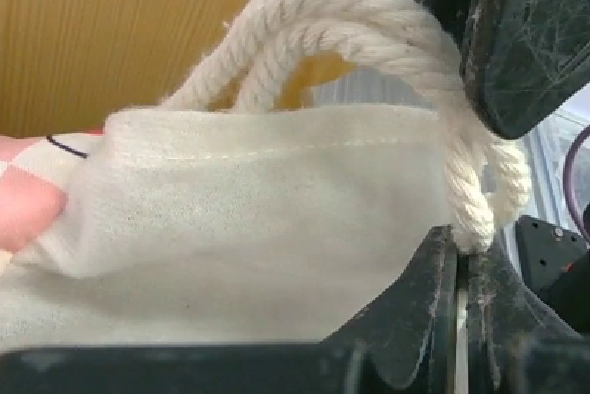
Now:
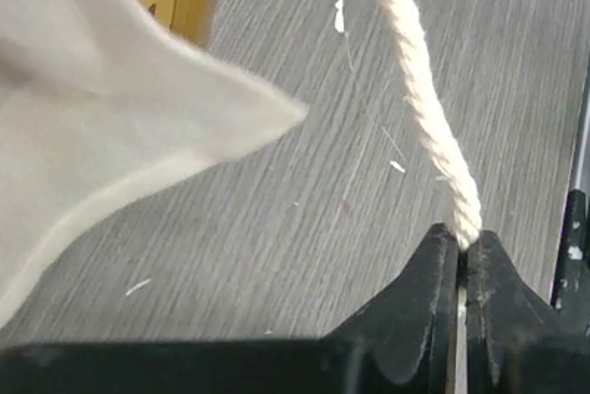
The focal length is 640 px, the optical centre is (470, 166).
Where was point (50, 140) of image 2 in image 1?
out of view
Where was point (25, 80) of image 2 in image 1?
out of view
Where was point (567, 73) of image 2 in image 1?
hidden
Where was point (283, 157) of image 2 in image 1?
out of view
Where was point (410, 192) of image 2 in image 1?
out of view
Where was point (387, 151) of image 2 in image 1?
out of view
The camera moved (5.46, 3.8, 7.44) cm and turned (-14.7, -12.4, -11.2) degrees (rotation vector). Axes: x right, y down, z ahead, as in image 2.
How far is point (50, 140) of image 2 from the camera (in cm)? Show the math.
In image 1: out of view, so can't triangulate
Depth ~ 14.4 cm
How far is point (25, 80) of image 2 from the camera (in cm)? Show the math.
In image 1: out of view, so can't triangulate
Depth ~ 13.5 cm
